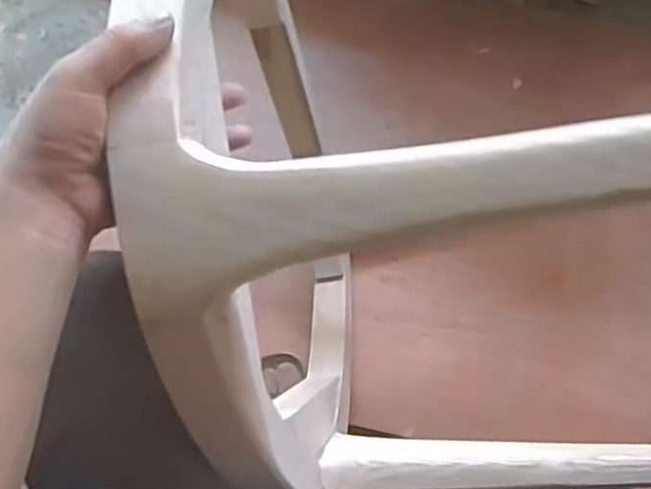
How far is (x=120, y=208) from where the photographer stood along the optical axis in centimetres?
36.4

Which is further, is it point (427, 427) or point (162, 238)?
point (427, 427)

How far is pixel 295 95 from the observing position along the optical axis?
735 millimetres

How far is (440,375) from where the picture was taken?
0.820m

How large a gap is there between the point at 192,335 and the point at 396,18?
0.845 meters

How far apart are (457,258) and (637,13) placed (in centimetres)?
57.6

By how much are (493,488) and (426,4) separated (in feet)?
2.696

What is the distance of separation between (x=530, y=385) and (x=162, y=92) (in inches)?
25.97

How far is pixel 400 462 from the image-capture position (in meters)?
0.561

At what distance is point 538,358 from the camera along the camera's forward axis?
2.752 ft

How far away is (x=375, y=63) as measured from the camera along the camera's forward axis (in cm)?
103.3

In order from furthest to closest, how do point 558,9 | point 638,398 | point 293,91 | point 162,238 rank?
point 558,9 → point 638,398 → point 293,91 → point 162,238

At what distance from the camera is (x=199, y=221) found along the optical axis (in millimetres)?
347

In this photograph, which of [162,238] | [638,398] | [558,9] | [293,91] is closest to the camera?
[162,238]

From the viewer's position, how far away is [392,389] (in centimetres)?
81.9

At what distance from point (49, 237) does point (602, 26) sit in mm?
989

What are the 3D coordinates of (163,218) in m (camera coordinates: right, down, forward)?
(-0.082, -0.014, 0.353)

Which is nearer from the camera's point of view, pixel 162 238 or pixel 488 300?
pixel 162 238

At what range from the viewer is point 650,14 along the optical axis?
3.335 feet

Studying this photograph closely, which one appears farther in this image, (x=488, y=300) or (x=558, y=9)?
(x=558, y=9)

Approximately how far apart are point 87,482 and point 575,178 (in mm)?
339

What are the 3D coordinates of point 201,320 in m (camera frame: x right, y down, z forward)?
(-0.065, 0.041, 0.364)

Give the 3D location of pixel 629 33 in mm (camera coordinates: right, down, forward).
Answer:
(526, -366, 1014)
